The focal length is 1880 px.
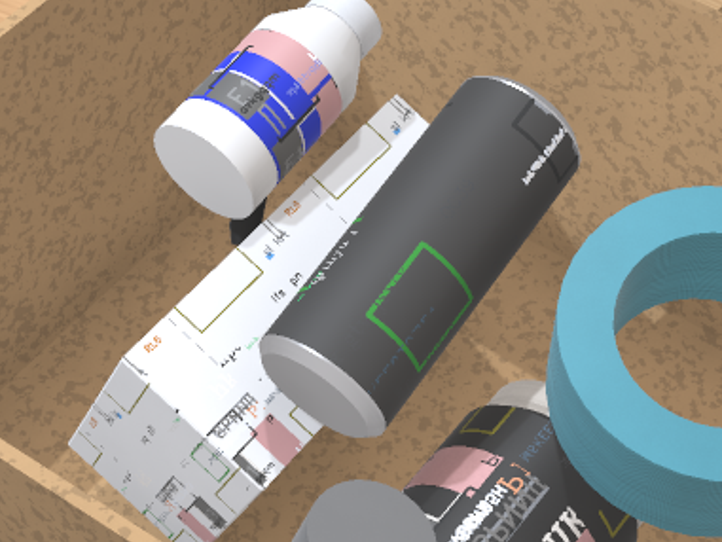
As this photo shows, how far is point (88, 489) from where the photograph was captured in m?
0.759

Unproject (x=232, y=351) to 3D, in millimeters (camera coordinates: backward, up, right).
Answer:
(-673, -29, -46)

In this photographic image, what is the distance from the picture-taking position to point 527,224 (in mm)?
669

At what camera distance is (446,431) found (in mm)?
773

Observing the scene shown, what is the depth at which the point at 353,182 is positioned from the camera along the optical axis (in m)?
0.718

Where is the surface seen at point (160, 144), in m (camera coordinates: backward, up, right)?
(-0.703, 0.047, -0.074)

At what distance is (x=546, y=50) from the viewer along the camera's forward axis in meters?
0.754

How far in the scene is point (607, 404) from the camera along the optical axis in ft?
2.049

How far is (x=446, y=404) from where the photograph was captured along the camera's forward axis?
0.782m

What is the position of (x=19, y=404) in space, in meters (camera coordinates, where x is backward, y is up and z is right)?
(-0.788, -0.055, -0.141)

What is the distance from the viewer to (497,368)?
794 mm

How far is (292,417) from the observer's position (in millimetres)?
670
